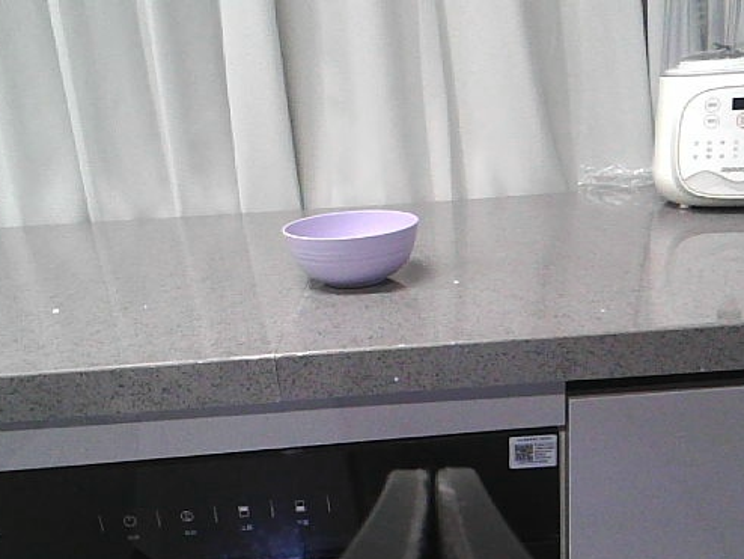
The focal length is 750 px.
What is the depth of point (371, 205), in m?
1.167
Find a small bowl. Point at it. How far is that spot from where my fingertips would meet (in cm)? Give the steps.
Where the fingertips would meet: at (433, 525), depth ~ 12.0 cm
Small bowl: at (350, 249), depth ~ 67.6 cm
Forward = object depth - fingertip depth = 67.6 - 12.0 = 55.6 cm
Right of the fingertips ~ -7.5 cm
Down from the fingertips ~ -11.1 cm
Total distance = sqrt(forward**2 + right**2 + down**2) = sqrt(55.6**2 + (-7.5)**2 + (-11.1)**2) = 57.2 cm
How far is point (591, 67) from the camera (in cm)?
113.1
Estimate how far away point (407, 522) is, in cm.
9.7
